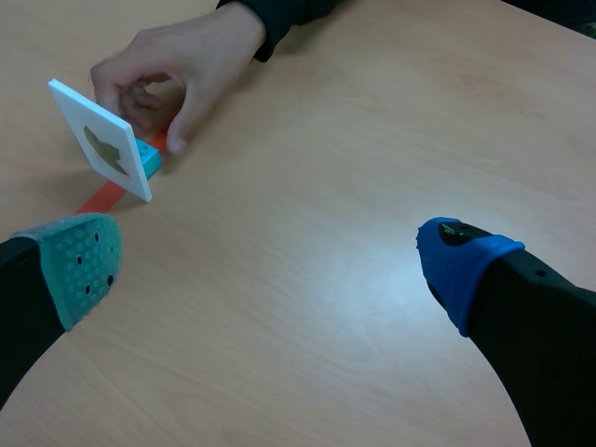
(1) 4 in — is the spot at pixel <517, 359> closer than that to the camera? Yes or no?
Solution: Yes.
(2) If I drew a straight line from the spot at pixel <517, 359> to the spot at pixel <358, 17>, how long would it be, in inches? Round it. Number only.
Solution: 19
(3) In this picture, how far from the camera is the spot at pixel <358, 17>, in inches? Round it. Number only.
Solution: 18
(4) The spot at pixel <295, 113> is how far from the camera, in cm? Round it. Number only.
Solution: 37
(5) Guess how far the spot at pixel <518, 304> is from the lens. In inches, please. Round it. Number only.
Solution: 3
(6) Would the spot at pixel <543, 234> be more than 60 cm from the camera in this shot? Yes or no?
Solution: No.
